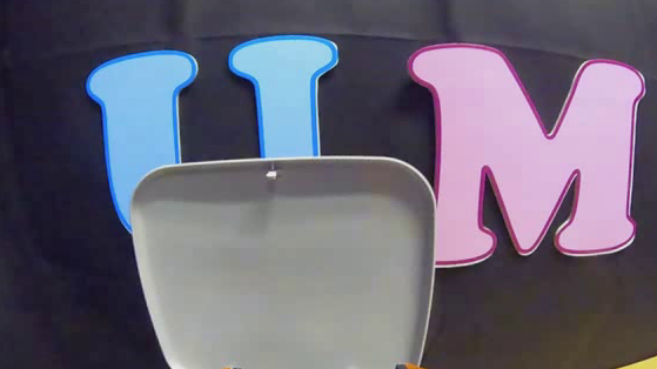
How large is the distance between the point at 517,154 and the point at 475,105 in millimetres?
88

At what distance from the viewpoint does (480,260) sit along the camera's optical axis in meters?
0.457

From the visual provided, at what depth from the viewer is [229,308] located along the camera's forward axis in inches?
9.10

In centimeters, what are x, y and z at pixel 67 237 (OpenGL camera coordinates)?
(-40.1, -8.9, -47.4)

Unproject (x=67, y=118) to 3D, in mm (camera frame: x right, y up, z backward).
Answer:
(-367, 112, -434)

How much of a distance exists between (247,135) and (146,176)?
24.7 cm

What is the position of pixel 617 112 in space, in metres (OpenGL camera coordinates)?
(0.405, 0.120, -0.405)

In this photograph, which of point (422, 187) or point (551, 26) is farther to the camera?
point (551, 26)

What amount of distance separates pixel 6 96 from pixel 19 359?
0.539 meters

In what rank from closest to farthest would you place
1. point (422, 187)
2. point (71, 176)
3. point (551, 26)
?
point (422, 187), point (551, 26), point (71, 176)

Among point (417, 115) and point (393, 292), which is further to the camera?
point (417, 115)

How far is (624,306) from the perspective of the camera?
0.461 meters

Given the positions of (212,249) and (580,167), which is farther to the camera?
(580,167)

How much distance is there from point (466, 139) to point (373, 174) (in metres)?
0.257

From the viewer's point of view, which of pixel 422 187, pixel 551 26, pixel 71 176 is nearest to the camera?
pixel 422 187

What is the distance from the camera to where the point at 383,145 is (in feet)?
1.466

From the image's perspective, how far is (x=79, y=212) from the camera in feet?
1.521

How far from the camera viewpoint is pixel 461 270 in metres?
0.463

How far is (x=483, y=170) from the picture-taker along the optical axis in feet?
1.427

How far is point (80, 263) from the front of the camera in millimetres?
483

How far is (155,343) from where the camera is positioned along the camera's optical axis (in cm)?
50.9

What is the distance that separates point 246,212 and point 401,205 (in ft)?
0.310

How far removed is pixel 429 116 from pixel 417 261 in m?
0.260
